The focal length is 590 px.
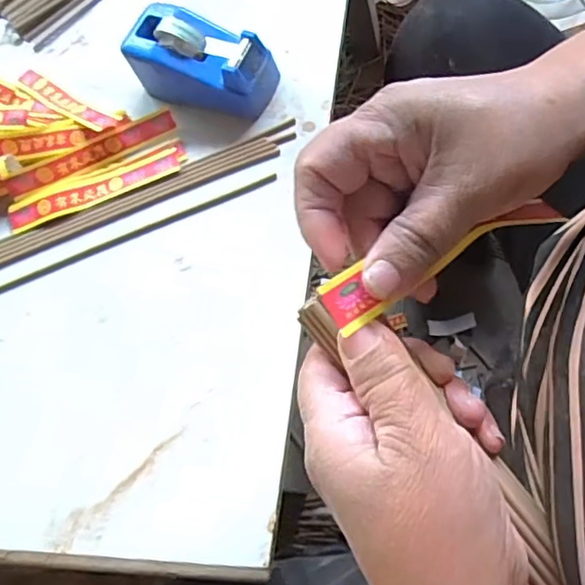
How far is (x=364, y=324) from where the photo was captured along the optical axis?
8.52 inches

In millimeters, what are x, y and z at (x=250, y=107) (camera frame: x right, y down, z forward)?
(-28, -138, 436)

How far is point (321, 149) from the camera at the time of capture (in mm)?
207

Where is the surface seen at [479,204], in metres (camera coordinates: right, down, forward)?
(0.066, -0.031, 0.199)

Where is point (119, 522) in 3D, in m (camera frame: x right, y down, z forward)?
(-0.092, 0.127, 0.387)

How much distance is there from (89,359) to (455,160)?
1.003ft

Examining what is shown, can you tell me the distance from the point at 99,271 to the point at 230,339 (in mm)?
106

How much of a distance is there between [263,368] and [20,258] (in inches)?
7.43

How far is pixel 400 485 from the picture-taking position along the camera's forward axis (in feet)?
0.617

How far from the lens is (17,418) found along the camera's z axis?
426 millimetres

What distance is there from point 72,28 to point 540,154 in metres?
0.455

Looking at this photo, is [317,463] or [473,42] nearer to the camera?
[317,463]

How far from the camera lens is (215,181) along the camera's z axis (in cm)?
43.8

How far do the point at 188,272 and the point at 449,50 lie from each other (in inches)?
9.83

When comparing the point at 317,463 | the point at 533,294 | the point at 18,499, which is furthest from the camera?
the point at 18,499

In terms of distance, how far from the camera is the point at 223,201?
0.433 metres

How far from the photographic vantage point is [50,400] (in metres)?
0.425

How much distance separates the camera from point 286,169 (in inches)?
16.92

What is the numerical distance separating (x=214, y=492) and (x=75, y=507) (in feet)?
0.269

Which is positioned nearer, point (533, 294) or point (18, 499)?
point (533, 294)

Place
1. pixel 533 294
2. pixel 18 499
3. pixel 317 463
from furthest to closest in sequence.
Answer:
pixel 18 499 → pixel 533 294 → pixel 317 463

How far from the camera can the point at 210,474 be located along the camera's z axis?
0.386 metres
